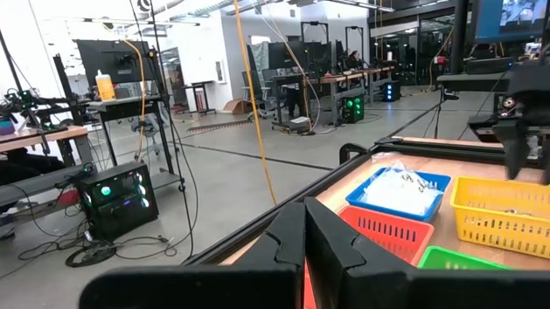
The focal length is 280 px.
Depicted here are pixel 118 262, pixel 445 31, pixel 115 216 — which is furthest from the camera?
pixel 445 31

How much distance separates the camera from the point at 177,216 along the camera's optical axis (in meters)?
2.401

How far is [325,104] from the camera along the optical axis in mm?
5289

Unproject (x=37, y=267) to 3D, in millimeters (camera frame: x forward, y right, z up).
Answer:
(1938, -1651, -786)

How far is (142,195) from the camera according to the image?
7.839ft

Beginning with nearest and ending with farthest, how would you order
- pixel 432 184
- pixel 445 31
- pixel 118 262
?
1. pixel 432 184
2. pixel 118 262
3. pixel 445 31

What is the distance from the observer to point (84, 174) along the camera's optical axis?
2209 millimetres

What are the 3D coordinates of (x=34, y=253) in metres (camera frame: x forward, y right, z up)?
(2.125, -1.829, -0.755)

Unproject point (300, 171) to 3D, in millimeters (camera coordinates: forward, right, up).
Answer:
(2879, 256, -174)

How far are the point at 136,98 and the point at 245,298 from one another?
254.1 cm

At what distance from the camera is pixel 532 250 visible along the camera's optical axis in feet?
1.082

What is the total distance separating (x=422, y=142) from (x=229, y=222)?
165.1 centimetres

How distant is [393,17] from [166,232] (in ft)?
18.169

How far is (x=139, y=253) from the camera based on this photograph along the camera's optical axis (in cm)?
193.6

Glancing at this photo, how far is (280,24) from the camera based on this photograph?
5.616 m

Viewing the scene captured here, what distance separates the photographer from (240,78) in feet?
20.350

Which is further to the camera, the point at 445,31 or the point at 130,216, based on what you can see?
the point at 445,31

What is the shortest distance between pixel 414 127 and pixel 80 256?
3.702 meters

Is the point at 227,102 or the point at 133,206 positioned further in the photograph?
the point at 227,102

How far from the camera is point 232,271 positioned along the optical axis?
0.119 ft

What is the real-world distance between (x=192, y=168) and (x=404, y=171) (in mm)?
3233

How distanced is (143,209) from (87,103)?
3.109 ft

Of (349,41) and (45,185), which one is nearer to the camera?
(45,185)
